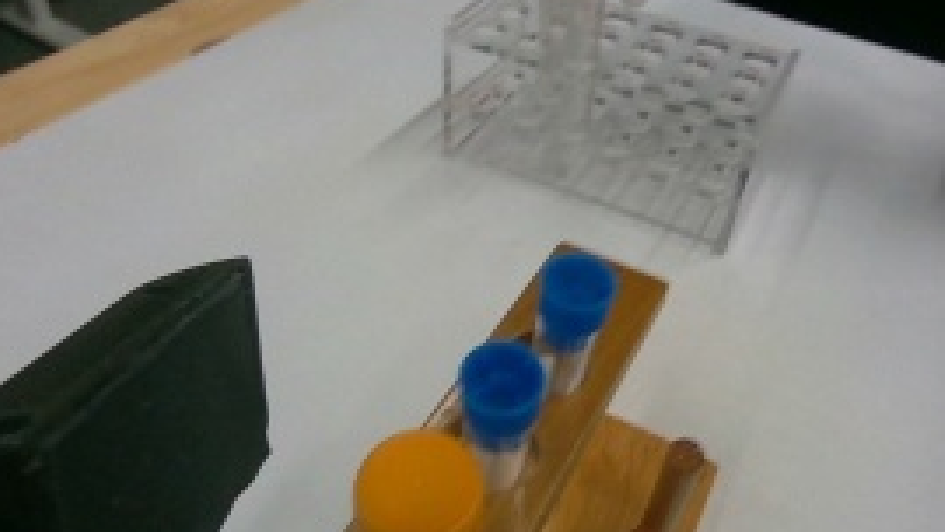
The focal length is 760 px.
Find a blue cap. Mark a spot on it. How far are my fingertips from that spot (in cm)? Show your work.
Where the fingertips would meet: pixel (617, 313), depth ≈ 11.4 cm
Blue cap: pixel (505, 376), depth ≈ 14.4 cm
Ahead = object depth - fingertip depth = 14.4 - 11.4 = 3.0 cm
Right of the fingertips ≈ -1.8 cm
Down from the fingertips ≈ 1.4 cm
Straight-line distance = √(ahead² + right² + down²) = √(3.0² + (-1.8)² + 1.4²) = 3.8 cm
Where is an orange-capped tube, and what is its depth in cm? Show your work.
Location: (421, 484)
Edges: (355, 523), (481, 523)
Size in pixels = 481 - 355 = 126 px
Real size ≈ 2.0 cm
Depth = focal length · real size / size in pixels = 760 · 2.0 / 126 = 12.1 cm
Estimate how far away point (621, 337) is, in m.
0.203
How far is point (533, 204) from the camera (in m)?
0.377
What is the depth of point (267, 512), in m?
0.247
